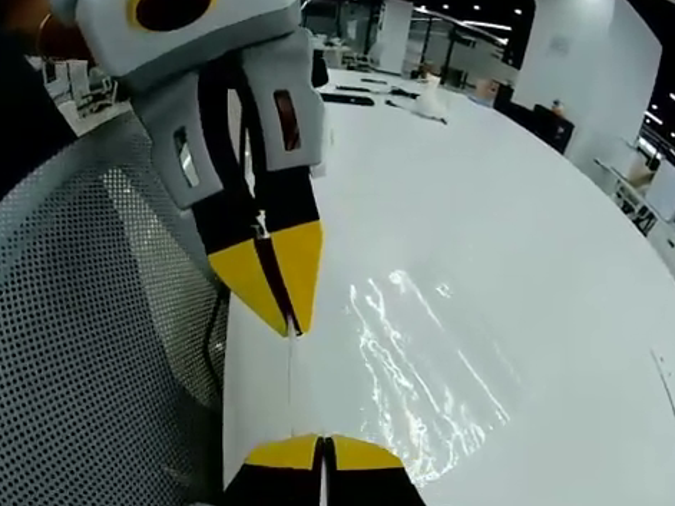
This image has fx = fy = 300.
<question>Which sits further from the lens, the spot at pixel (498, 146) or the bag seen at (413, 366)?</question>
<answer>the spot at pixel (498, 146)</answer>
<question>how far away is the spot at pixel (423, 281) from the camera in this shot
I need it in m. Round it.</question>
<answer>0.28 m</answer>
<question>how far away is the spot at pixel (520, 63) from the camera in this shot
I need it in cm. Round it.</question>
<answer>220 cm</answer>
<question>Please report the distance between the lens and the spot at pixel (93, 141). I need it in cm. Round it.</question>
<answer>14 cm</answer>
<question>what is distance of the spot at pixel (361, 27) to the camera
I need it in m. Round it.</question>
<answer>4.68 m</answer>
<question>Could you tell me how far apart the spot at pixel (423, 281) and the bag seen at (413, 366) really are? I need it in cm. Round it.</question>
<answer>9 cm</answer>
